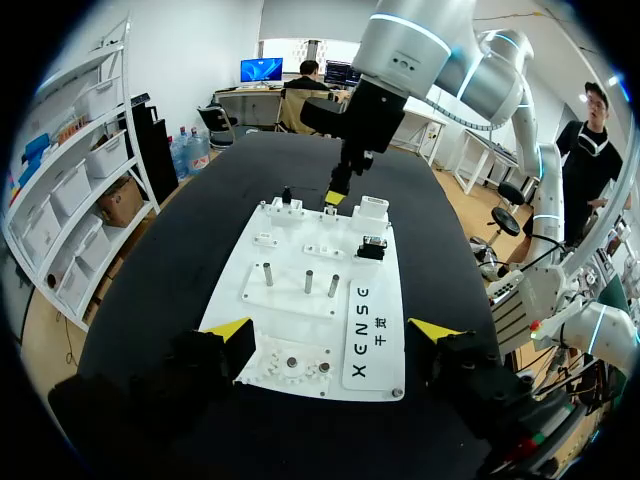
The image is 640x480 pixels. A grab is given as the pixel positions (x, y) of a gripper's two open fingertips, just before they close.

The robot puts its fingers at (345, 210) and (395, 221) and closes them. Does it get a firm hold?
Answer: Yes

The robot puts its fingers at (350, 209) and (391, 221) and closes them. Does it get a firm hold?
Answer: Yes

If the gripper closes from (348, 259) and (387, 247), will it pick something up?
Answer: Yes

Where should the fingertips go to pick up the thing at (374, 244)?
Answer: [[347, 253], [390, 253]]

